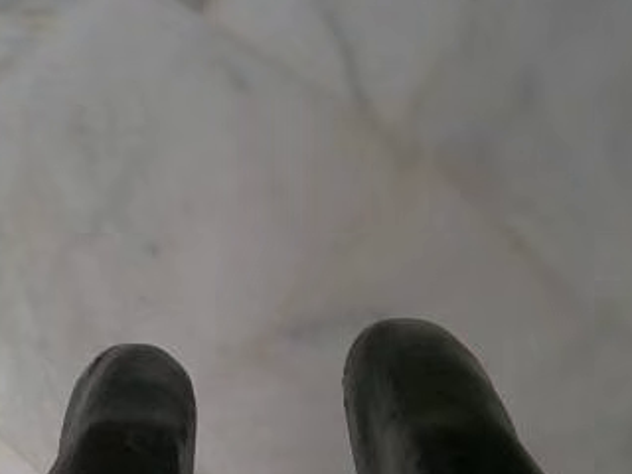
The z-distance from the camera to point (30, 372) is 62.0 centimeters.
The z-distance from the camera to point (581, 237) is 68.8 centimeters.
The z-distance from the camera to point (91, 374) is 8.9 centimeters.
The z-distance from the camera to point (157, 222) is 65.7 centimeters.
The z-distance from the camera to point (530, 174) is 69.8 centimeters.
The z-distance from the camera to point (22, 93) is 67.2 centimeters.
